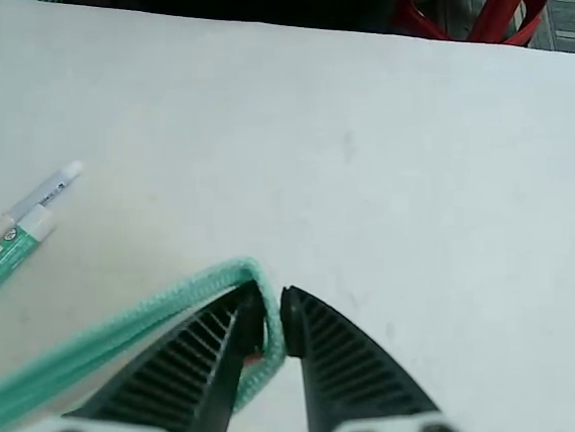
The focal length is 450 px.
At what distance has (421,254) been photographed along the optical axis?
1.078ft

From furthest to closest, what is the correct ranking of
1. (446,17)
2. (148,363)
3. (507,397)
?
(446,17)
(507,397)
(148,363)

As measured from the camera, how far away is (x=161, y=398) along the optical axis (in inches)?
3.60

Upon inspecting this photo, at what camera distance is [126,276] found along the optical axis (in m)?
0.32

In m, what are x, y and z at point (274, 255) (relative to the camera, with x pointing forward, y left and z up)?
(0.327, 0.009, -0.029)

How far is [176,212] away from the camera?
1.111ft

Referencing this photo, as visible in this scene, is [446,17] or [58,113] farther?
[446,17]

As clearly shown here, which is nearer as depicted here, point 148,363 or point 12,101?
point 148,363

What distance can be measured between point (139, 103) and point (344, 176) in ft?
0.57

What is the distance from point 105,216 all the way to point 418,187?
0.23m

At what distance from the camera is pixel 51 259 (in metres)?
0.33

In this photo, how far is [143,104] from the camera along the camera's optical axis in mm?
370

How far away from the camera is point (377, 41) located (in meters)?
0.39

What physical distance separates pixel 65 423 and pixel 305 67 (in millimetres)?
347

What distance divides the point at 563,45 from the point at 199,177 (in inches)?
55.17

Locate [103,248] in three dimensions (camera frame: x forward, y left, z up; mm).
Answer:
(329, 133, -24)

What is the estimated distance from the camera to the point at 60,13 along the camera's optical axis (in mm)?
400

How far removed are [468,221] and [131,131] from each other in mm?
268

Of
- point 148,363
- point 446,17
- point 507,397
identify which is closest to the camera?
point 148,363

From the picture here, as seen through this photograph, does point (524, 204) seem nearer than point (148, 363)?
No

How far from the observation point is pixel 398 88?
376 millimetres

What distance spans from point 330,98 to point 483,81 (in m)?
0.13

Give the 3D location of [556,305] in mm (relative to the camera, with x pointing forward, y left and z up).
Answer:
(317, -188, -63)
